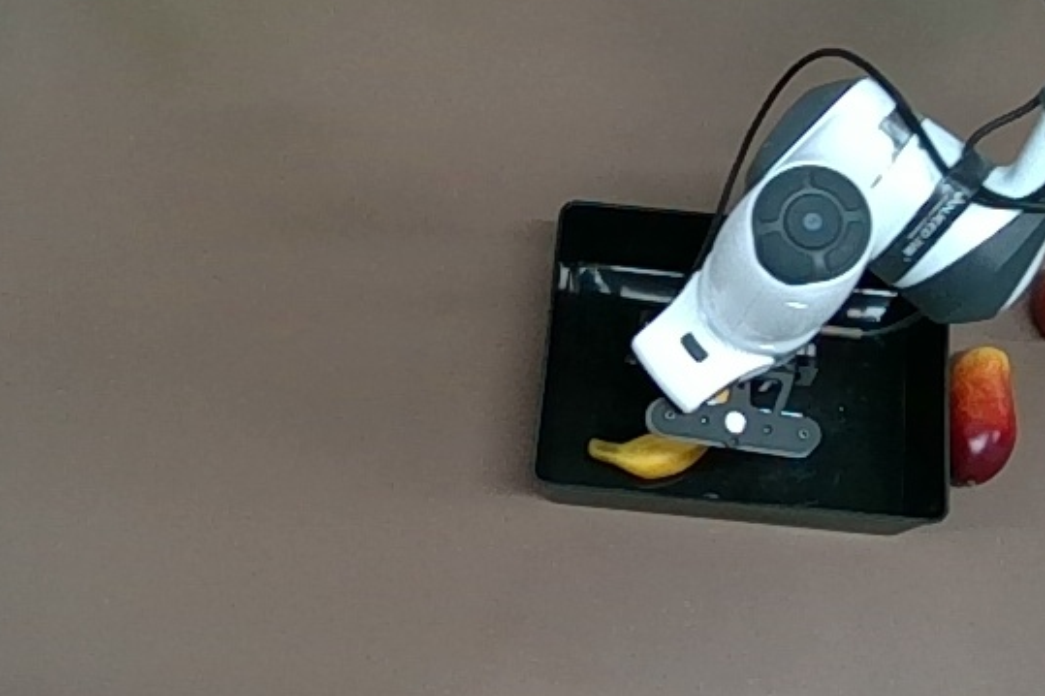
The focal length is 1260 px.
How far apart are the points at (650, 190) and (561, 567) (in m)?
0.356
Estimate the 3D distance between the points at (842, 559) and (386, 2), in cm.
67.7
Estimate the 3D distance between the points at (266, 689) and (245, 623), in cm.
5.7
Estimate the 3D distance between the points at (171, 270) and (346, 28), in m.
0.292
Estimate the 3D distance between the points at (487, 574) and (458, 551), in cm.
3.2
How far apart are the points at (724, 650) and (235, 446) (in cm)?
44.8
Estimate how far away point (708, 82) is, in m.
1.204
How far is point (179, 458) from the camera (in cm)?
108.5
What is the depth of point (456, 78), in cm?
120.6
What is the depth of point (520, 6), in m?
1.225
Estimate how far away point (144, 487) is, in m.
1.075
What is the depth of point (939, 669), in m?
1.025
